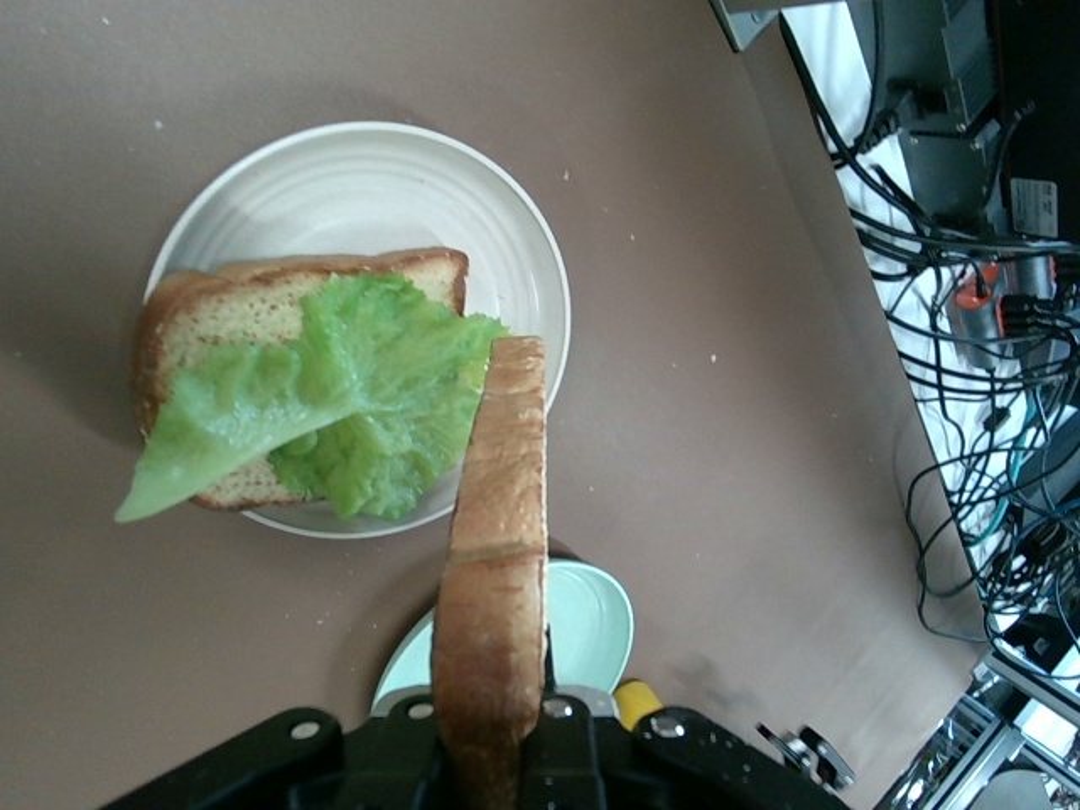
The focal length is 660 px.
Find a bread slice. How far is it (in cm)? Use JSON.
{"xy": [495, 591], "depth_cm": 11.2}
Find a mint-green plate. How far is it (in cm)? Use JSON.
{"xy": [591, 616], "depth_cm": 49.4}
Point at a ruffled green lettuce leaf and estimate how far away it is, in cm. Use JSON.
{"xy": [329, 405], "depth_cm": 26.2}
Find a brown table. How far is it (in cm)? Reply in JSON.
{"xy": [711, 422], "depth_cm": 49.5}
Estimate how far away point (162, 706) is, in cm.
34.9
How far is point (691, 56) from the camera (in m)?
0.360
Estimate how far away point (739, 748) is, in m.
0.104
